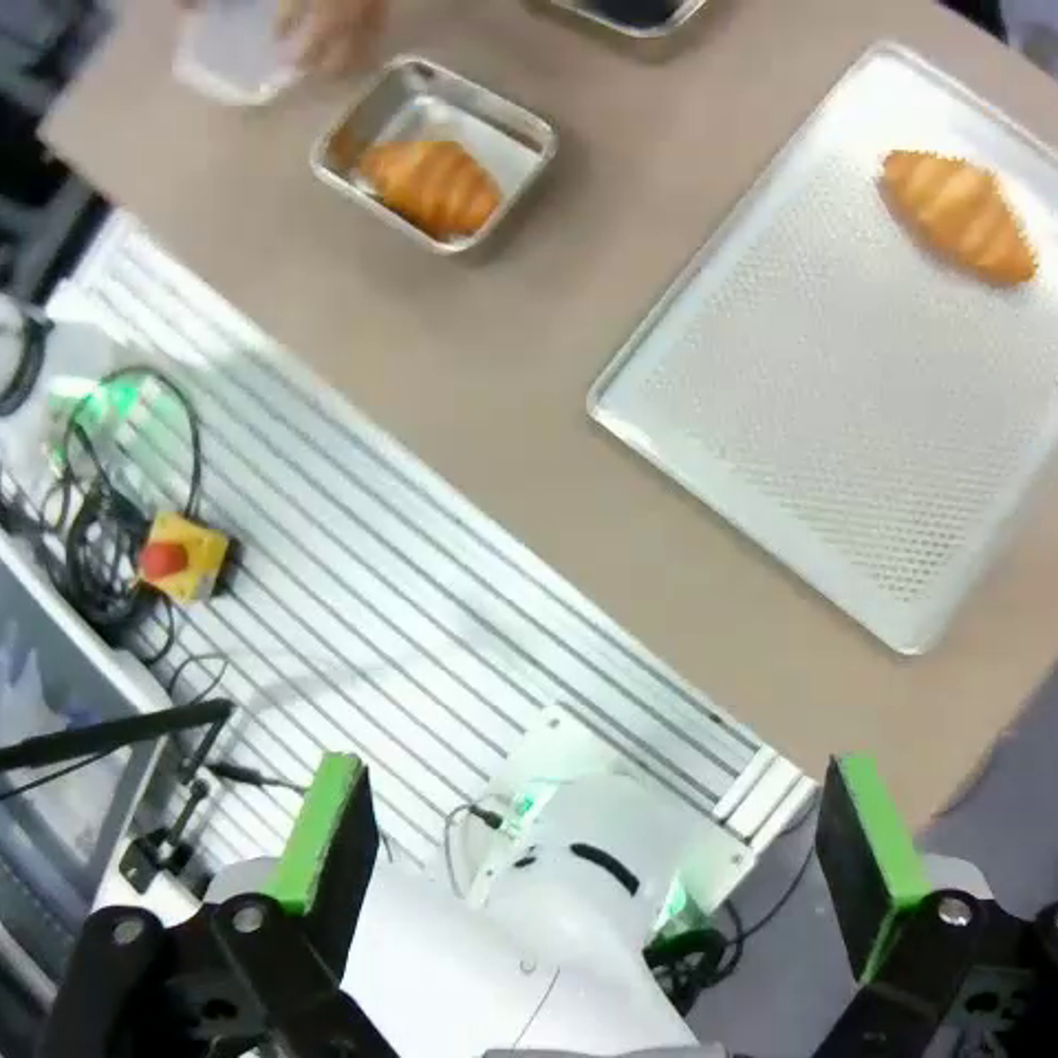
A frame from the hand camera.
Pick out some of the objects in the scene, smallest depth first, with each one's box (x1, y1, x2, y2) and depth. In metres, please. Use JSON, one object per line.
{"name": "golden croissant", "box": [882, 150, 1036, 287], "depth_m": 0.506}
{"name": "golden croissant", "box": [357, 141, 500, 240], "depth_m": 0.573}
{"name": "small metal pan", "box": [311, 55, 558, 256], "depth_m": 0.612}

